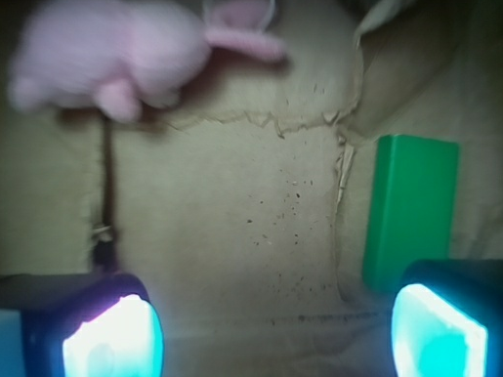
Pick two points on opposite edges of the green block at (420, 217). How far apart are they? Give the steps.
Real size ≈ 3.5 cm
Opposite edges: (370, 211), (451, 221)
Apparent size = √((451 − 370)² + (221 − 211)²) = 82 px
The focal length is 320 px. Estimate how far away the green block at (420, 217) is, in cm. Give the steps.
Depth = focal length × real size / apparent size = 320 × 3.5 / 82 = 13.7 cm
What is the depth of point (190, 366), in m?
0.151
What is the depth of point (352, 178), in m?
0.151
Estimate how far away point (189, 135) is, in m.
0.154
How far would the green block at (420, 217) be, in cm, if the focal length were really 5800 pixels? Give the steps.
Depth = focal length × real size / apparent size = 5800 × 3.5 / 82 = 247.6 cm
